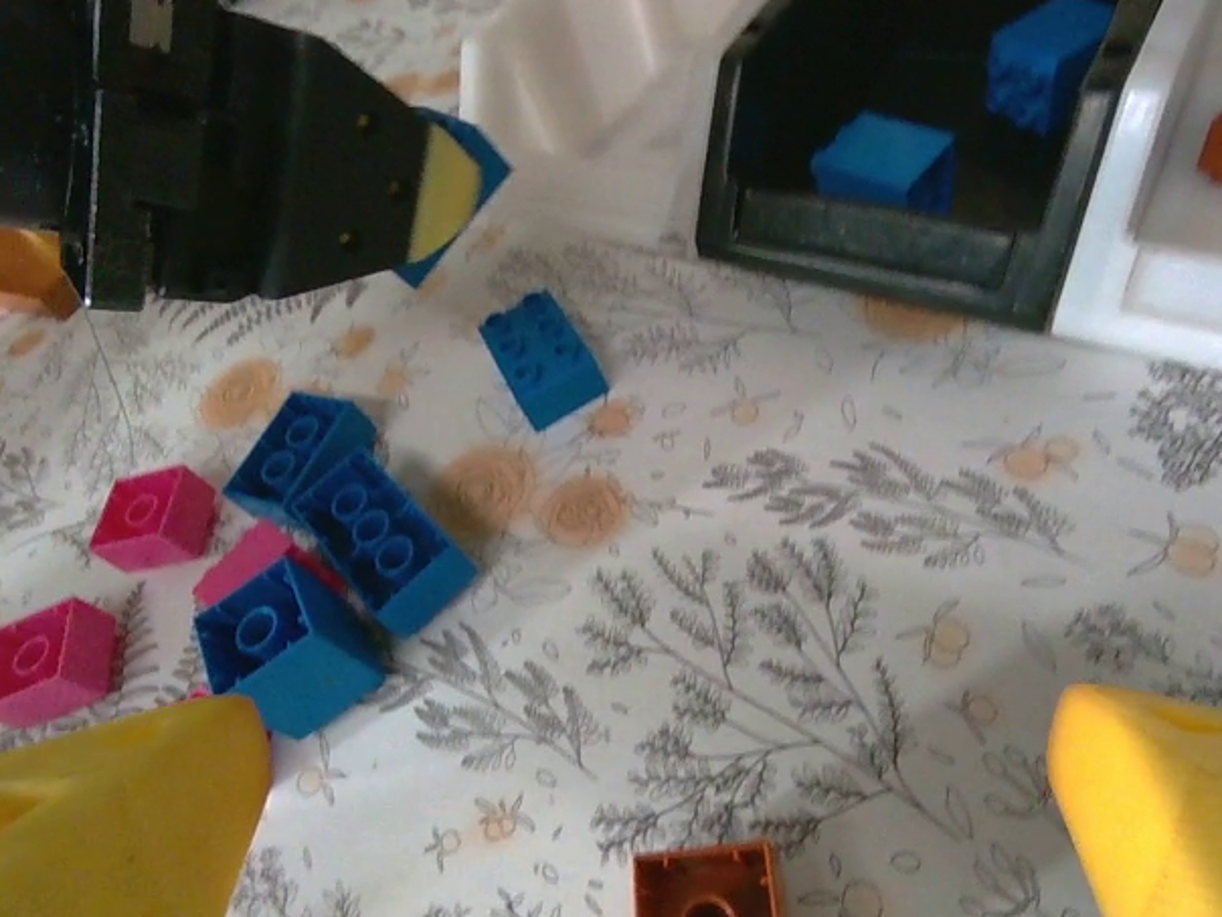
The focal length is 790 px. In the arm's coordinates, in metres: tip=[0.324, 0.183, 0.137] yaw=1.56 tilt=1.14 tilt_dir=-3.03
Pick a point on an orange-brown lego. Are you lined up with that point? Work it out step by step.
Orange-brown lego: pixel (717, 881)
Where the gripper would land if lowered vertically: (779, 880)
Offset right in the picture ≈ -0.015 m
Offset up in the picture ≈ 0.001 m
Picture right, in the arm's axes = (cos(yaw), sin(yaw)) = (cos(1.56), sin(1.56)) = (0.011, 1.000)
Picture up, in the arm's axes = (-sin(yaw), cos(yaw)) = (-1.000, 0.011)
Move = offset right · picture right + offset up · picture up = -0.015 · (0.011, 1.000) + 0.001 · (-1.000, 0.011) = (-0.001, -0.015) m
Goal = tip + move = (0.324, 0.183) + (-0.001, -0.015) = (0.323, 0.168) m
Length of the move = √((-0.001)² + (-0.015)²) = 0.015 m
Lined up (within 0.02 m)? 0.015 < 0.02, so yes
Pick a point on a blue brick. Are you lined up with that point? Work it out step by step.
Blue brick: pixel (286, 644)
Where the gripper would land if lowered vertically: (779, 880)
Offset right in the picture ≈ -0.131 m
Offset up in the picture ≈ 0.063 m
Picture right, in the arm's axes = (cos(yaw), sin(yaw)) = (cos(1.56), sin(1.56)) = (0.011, 1.000)
Picture up, in the arm's axes = (-sin(yaw), cos(yaw)) = (-1.000, 0.011)
Move = offset right · picture right + offset up · picture up = -0.131 · (0.011, 1.000) + 0.063 · (-1.000, 0.011) = (-0.064, -0.130) m
Goal = tip + move = (0.324, 0.183) + (-0.064, -0.130) = (0.260, 0.053) m
Length of the move = √((-0.064)² + (-0.130)²) = 0.145 m
Lined up (within 0.02 m)? 0.145 ≥ 0.02, so no
